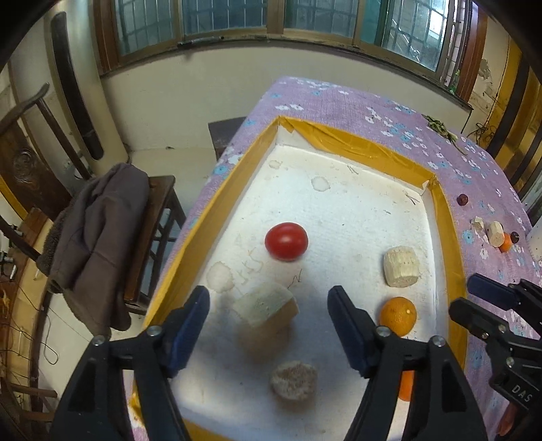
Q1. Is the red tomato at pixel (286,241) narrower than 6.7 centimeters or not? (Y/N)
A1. Y

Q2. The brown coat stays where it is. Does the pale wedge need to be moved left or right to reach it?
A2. left

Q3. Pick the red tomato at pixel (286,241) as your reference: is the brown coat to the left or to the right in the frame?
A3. left

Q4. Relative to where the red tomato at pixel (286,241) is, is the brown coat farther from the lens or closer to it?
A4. farther

